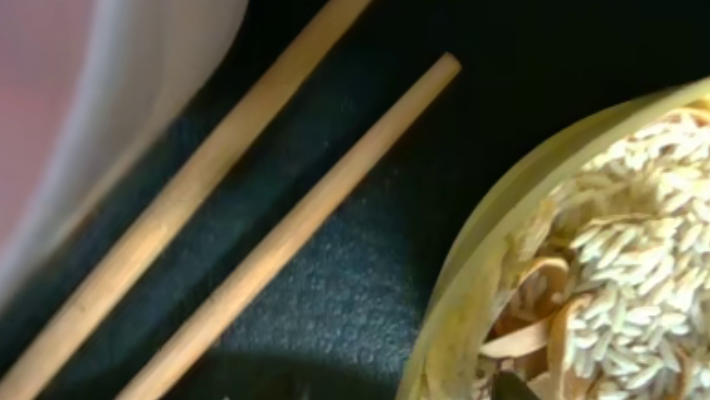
Question: What distance is the spot at (358, 312) from the camera at?
Answer: 4.9 in

Question: Q: distance between the spot at (358, 312) and the spot at (186, 388)?
Answer: 1.6 in

Question: Give the 3D distance separating the spot at (446, 215) and the spot at (457, 153).
Answer: 0.5 in

Question: distance from the spot at (180, 237) to the spot at (349, 21)?
Answer: 2.1 in

